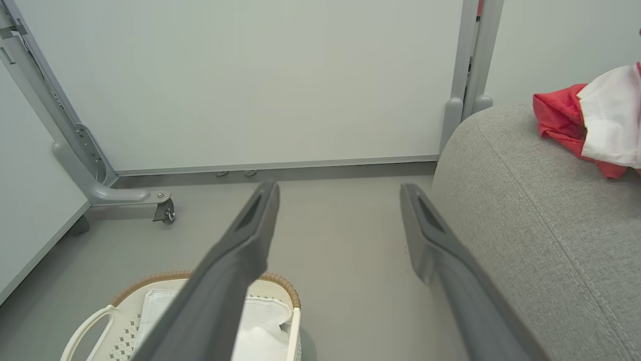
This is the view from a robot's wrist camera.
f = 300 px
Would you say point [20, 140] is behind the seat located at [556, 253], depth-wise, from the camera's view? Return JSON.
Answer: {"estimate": true}
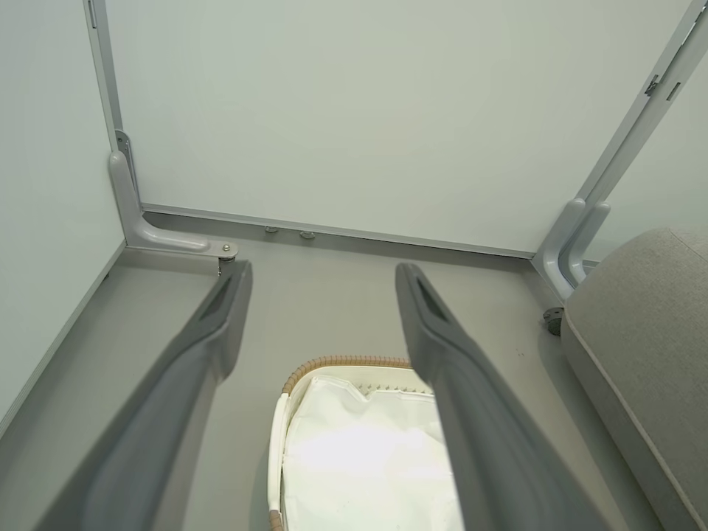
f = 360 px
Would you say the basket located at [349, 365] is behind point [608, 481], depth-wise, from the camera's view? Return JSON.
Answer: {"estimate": false}
